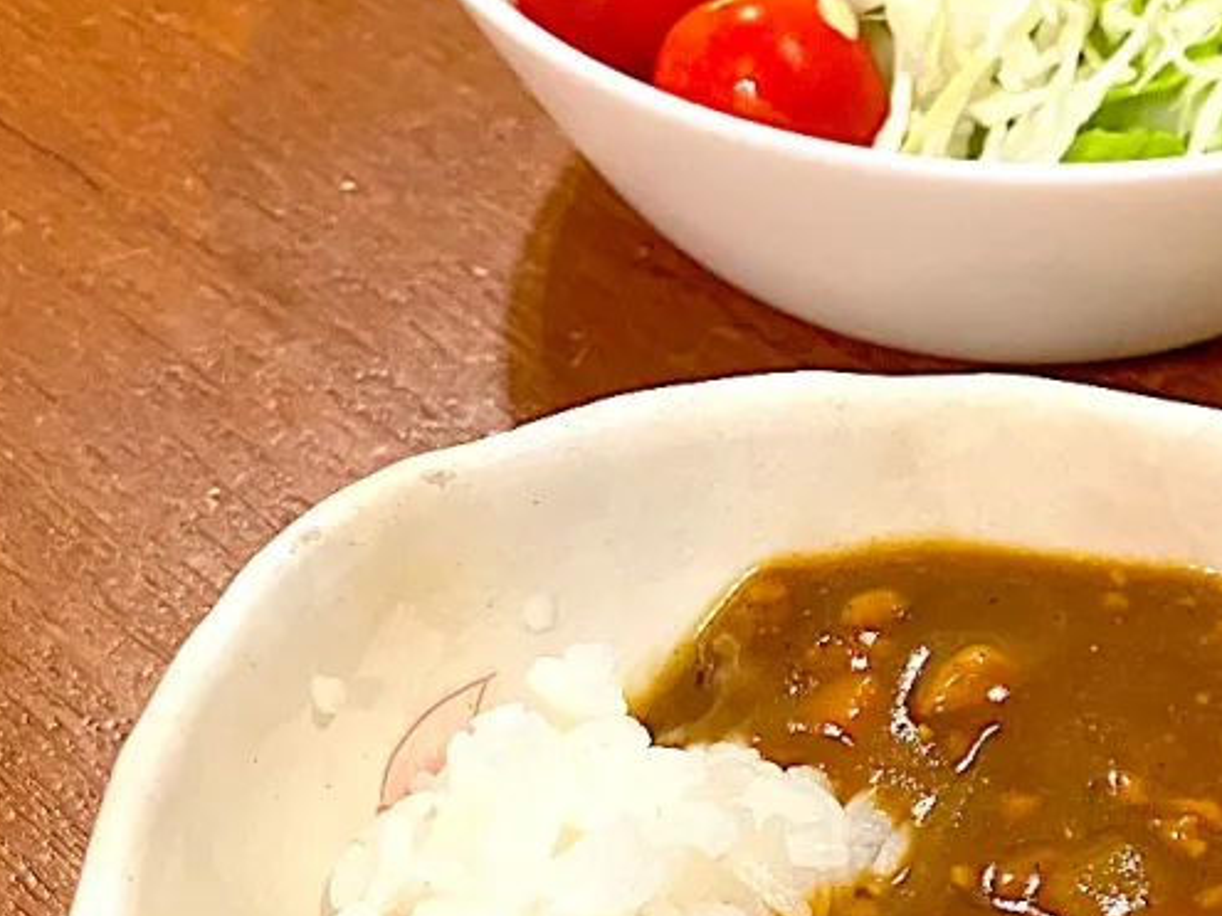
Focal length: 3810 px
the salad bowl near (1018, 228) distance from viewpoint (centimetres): 42.6
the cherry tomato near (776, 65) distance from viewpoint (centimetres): 45.5
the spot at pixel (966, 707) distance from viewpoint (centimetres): 39.0
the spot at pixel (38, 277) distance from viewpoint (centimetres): 47.4
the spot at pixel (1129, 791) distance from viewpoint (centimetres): 38.3
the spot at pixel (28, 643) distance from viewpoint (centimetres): 43.4
